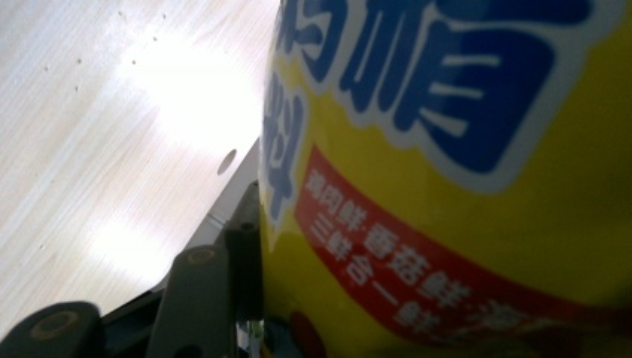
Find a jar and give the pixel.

I can't see the jar here.

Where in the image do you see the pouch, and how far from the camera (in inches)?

(461,185), 2 inches

